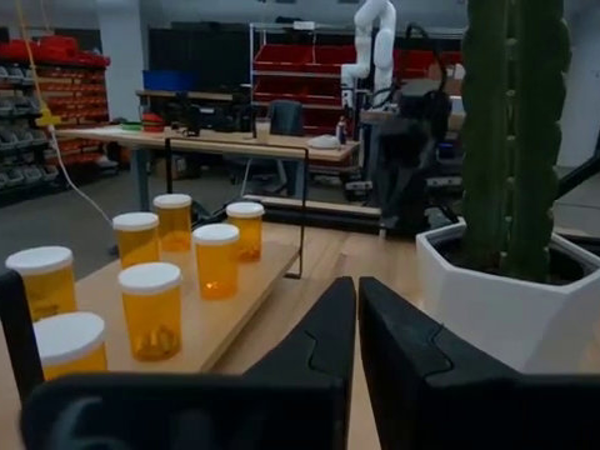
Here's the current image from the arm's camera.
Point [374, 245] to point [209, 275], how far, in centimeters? 37.2 cm
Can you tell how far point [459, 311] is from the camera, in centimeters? 28.4 cm
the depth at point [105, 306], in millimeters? 397 mm
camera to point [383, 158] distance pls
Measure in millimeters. 580 mm
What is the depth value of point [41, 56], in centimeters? 402.7 cm
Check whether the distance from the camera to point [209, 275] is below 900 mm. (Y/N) Y
